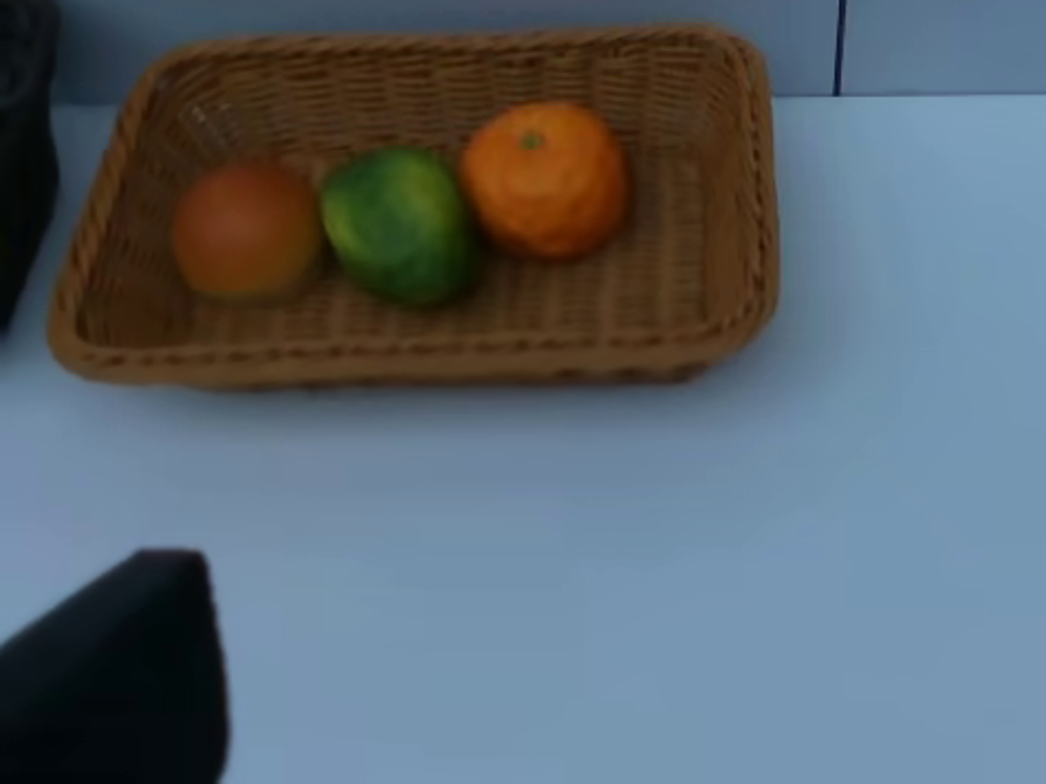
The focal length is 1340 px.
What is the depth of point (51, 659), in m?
0.096
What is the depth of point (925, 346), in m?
0.586
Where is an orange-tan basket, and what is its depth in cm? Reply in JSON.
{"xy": [677, 294], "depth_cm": 60.0}
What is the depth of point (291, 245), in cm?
56.9
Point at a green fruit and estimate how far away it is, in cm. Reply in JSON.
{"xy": [399, 227], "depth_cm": 55.0}
